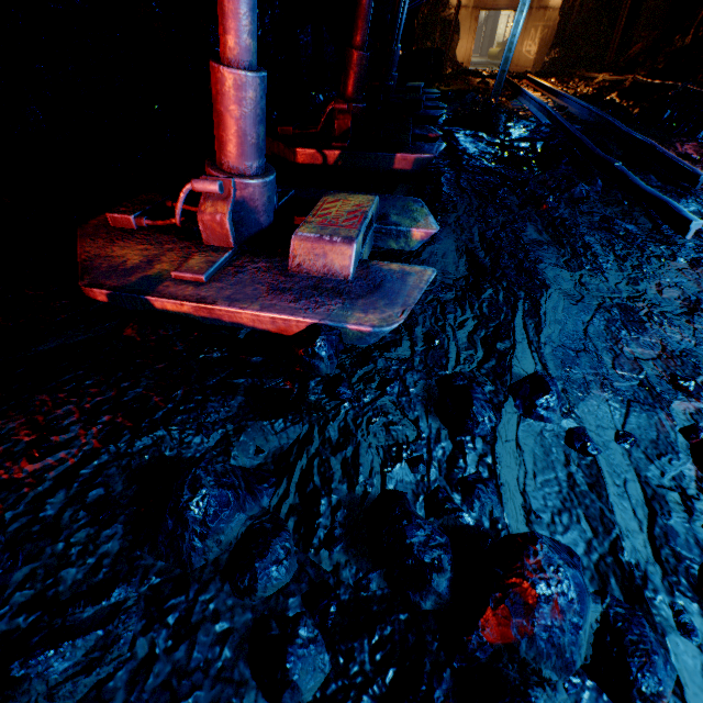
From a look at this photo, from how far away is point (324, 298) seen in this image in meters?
1.66

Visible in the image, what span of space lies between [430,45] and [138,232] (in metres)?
19.4

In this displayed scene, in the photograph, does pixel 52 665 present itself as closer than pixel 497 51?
Yes

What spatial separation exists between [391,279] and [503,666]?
1.48 m

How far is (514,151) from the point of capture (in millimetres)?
4832

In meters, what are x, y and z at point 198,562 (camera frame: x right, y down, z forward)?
(-0.39, 0.53, 0.89)

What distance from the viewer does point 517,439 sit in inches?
50.3

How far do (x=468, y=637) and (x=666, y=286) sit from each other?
7.85 feet

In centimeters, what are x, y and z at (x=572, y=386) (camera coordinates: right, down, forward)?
(93, 15, 147)

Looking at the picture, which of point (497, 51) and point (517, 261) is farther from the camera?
point (497, 51)

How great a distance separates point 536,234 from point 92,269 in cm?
290

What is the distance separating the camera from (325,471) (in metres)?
1.13

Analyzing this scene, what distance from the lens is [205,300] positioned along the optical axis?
162 cm

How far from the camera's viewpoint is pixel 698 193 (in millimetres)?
3588

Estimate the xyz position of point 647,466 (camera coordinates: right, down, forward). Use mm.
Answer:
(1038, 402, 1232)

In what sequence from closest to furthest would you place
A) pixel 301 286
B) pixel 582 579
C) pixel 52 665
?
1. pixel 52 665
2. pixel 582 579
3. pixel 301 286

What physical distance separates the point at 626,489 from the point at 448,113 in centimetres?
837

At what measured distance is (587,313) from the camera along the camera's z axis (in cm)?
191

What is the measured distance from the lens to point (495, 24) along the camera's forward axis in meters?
35.1

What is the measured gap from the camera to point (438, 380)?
1417mm

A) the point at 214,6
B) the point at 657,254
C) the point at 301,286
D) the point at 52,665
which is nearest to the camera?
the point at 52,665

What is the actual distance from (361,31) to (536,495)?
4.62 meters

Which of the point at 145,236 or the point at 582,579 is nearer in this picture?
the point at 582,579
